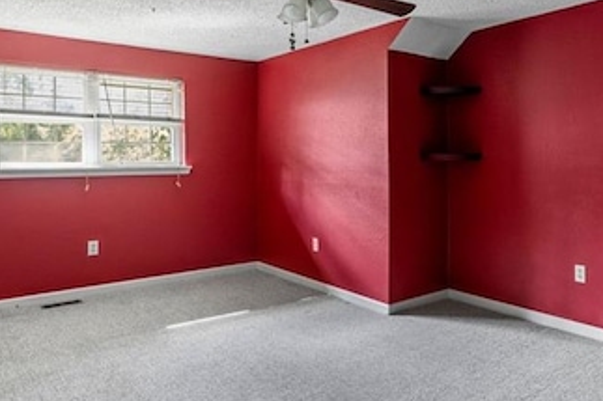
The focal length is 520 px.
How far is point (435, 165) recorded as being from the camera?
429 centimetres

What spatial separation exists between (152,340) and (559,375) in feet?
8.36

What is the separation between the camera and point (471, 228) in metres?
4.14

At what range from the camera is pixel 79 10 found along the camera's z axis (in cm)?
377

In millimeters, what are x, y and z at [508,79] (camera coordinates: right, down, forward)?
(1584, -926, 3741)

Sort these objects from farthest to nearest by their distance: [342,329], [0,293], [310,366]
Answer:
[0,293]
[342,329]
[310,366]

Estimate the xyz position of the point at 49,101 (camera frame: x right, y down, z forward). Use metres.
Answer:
(-2.10, -0.87, 4.72)

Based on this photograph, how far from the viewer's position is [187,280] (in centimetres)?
530

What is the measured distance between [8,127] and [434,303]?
148 inches

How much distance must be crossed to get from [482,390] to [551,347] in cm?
82

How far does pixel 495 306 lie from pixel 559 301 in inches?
21.5

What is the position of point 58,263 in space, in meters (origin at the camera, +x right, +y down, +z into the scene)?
(-2.00, 0.51, 4.80)

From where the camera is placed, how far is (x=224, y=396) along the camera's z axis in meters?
2.81

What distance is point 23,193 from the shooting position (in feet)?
15.2

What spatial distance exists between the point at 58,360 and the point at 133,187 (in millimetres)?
1977

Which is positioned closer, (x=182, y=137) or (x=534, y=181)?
(x=534, y=181)

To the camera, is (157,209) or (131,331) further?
(157,209)

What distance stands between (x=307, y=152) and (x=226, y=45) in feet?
4.01

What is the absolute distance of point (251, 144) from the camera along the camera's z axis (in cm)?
570

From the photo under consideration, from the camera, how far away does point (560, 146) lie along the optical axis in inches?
135

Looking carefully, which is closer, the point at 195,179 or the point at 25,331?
the point at 25,331

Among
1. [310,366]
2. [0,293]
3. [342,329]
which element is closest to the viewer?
[310,366]

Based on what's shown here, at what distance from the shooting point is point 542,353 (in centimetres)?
312
